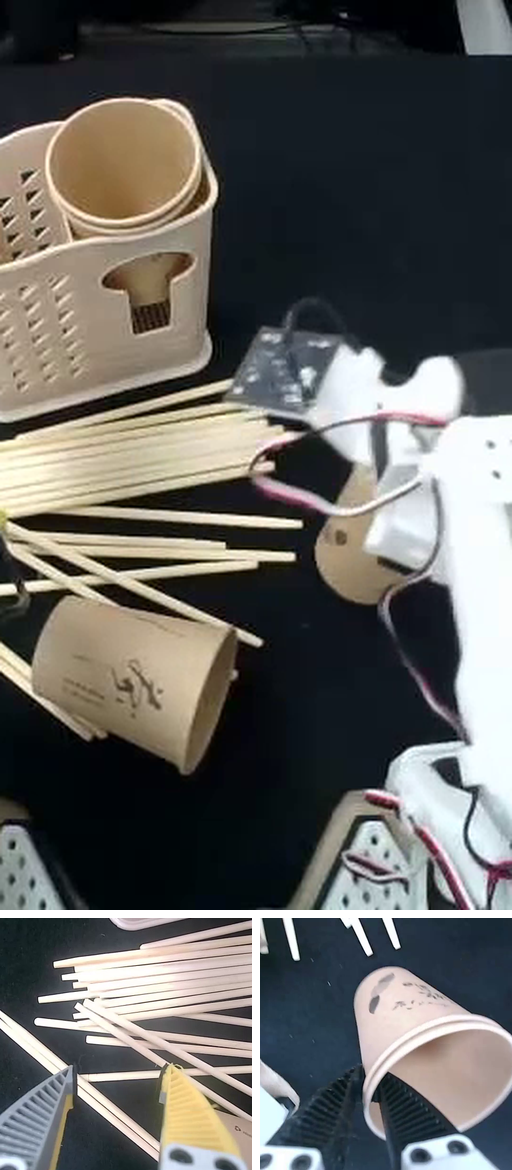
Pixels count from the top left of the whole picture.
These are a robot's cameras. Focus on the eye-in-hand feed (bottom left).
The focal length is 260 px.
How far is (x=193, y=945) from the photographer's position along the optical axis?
0.193 meters

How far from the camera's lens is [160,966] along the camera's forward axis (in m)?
0.192

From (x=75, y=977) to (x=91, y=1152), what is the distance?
0.130m

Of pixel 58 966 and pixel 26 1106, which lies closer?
pixel 26 1106

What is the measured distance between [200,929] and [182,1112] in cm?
14.2

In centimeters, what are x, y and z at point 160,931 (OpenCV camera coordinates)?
(2.5, -8.2, 19.3)

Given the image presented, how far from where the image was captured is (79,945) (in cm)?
18.7

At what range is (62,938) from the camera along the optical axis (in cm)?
18.5

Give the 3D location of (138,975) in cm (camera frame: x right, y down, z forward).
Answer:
(0.9, -5.0, 19.0)

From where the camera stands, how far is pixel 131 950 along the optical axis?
0.628 ft

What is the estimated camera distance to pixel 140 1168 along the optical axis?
0.656 ft

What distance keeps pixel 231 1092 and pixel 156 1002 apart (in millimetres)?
87

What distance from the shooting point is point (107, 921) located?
188 millimetres

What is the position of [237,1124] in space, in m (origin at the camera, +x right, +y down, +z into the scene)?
(0.067, 0.048, 0.167)

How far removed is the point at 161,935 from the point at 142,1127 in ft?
0.467

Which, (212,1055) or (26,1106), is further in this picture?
(212,1055)

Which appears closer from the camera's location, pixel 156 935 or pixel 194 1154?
pixel 194 1154

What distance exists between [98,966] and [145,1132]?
12.6 cm

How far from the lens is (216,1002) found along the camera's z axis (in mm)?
196

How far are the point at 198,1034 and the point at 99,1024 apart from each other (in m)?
0.073

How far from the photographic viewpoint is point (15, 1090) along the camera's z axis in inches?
7.42
